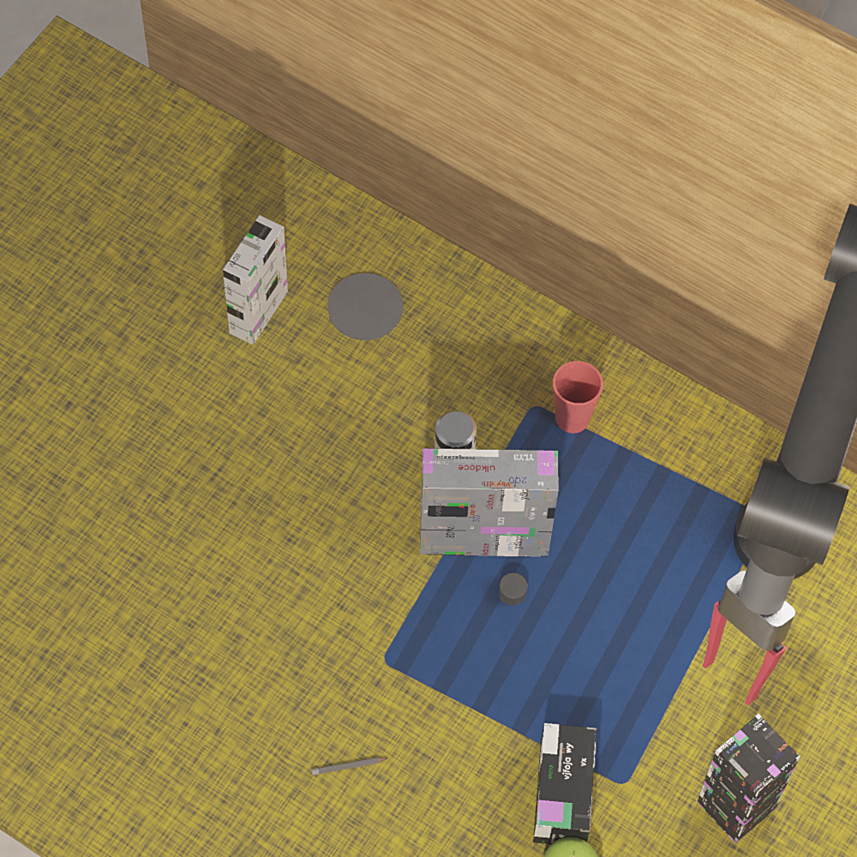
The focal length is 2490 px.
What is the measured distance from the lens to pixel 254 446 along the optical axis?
3.355m

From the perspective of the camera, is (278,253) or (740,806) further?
(278,253)

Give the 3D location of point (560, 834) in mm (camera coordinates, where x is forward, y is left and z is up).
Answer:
(3074, -162, -500)

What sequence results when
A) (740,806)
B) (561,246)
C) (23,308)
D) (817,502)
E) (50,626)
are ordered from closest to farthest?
(817,502)
(740,806)
(50,626)
(23,308)
(561,246)

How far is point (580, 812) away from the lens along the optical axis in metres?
3.061

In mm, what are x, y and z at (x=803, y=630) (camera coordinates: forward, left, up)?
(3252, -489, -263)

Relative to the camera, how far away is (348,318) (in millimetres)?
3442

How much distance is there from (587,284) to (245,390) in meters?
0.658

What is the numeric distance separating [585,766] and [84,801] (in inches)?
24.78

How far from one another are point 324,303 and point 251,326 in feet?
0.423

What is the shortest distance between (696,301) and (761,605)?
0.949 m

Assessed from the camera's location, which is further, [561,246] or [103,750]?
[561,246]

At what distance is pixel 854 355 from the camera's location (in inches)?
106.27

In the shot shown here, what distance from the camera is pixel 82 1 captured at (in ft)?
14.883

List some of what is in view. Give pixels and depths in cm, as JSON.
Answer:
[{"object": "coaster", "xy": [365, 307], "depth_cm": 345.0}]

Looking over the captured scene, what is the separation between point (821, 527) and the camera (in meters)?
2.655

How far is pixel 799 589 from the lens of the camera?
3278 mm

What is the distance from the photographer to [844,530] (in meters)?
3.317
